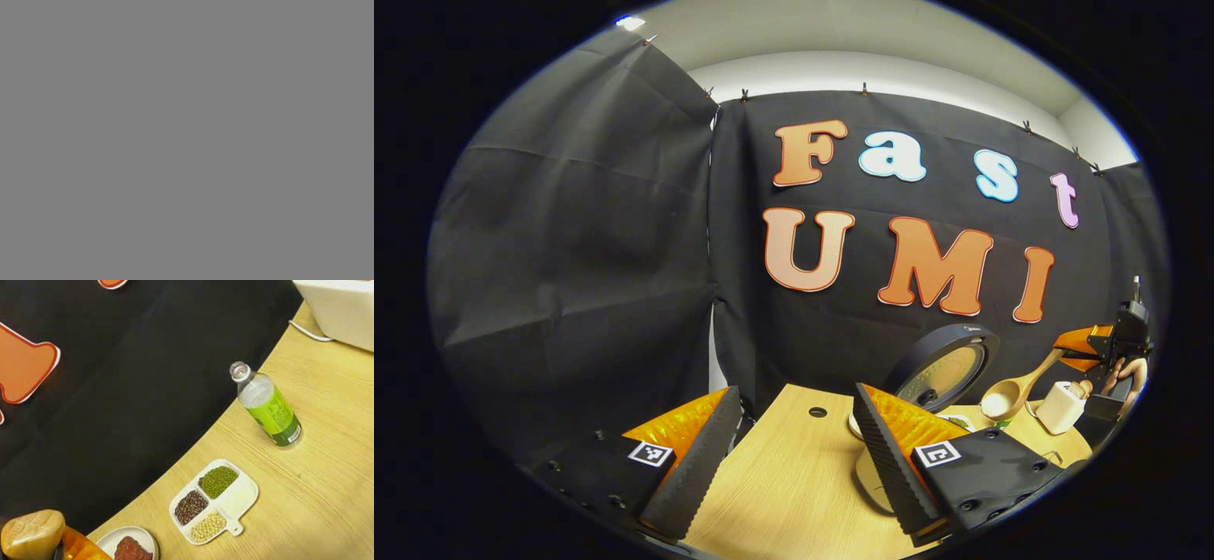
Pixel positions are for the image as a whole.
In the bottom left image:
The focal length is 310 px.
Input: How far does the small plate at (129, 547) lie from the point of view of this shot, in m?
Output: Depth: 0.565 meters.
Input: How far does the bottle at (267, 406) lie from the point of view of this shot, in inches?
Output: Around 19.4 inches.
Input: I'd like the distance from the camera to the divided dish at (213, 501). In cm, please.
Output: 55.9 centimeters, roughly.
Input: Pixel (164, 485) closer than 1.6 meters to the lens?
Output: Yes
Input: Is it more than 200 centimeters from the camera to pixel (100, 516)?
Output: No
